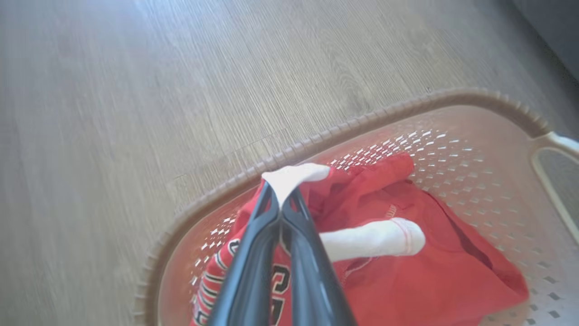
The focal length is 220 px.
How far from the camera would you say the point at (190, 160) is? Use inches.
11.8 in, roughly.
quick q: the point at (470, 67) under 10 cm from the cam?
No.
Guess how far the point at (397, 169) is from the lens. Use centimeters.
About 20.8 cm from the camera.
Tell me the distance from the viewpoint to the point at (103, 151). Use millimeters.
Close to 304 mm.
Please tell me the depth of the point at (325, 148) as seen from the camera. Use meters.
I'd say 0.147 m.
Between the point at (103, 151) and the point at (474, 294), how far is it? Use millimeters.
About 454 mm apart.
